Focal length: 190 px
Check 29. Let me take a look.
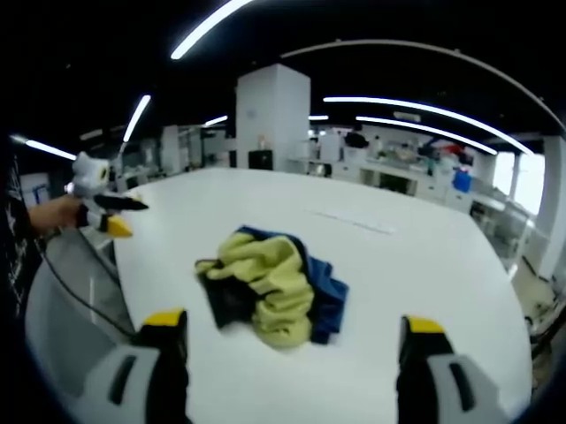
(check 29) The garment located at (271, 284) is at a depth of 21.1 centimeters.
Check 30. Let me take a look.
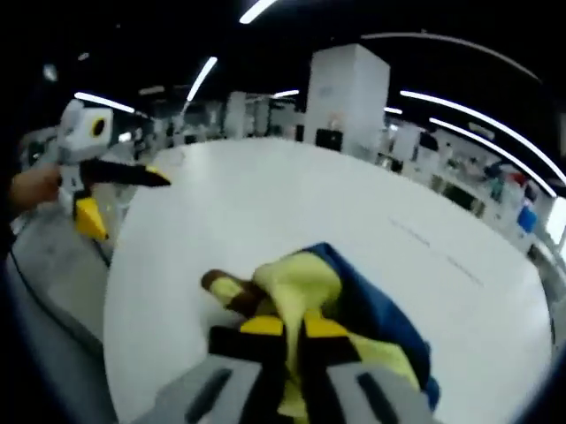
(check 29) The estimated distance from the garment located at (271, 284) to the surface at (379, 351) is 16.7 centimeters.
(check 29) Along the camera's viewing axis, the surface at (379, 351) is 18.1 centimeters out.
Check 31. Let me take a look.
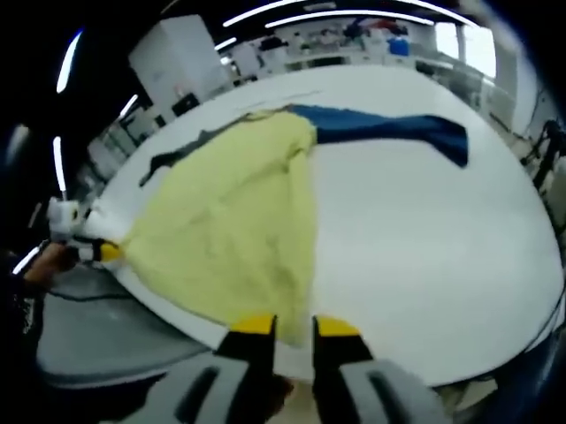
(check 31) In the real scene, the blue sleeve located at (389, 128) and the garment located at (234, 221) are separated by 24.5 centimeters, point to point.
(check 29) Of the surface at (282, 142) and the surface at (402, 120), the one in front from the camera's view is the surface at (282, 142).
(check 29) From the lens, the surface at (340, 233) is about 48.1 centimeters away.
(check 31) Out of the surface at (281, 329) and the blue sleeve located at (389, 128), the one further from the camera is the blue sleeve located at (389, 128).
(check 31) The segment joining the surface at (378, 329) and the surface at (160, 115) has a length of 384.9 centimeters.
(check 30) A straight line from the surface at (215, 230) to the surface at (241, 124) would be 593.3 centimeters long.
